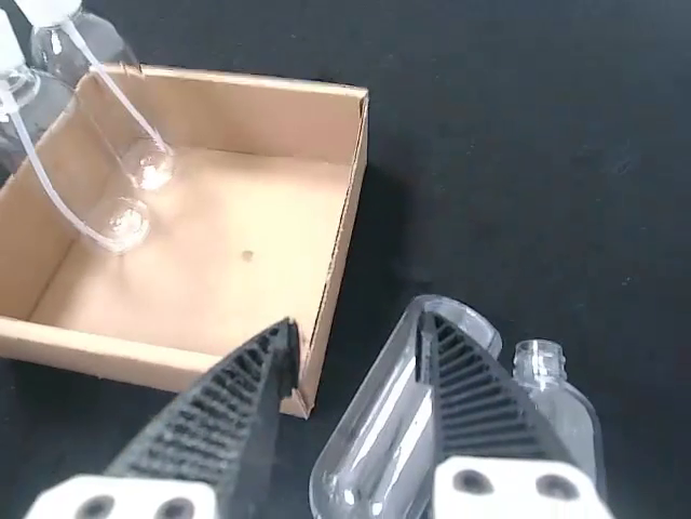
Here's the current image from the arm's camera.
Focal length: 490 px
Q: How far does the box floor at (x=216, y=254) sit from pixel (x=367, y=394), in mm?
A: 105mm
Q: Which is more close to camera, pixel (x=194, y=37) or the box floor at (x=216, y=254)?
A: the box floor at (x=216, y=254)
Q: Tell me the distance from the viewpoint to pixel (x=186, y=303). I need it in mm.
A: 239mm
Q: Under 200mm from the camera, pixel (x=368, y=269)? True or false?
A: false
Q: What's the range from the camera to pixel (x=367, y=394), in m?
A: 0.207m
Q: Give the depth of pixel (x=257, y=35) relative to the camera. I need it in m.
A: 0.335m
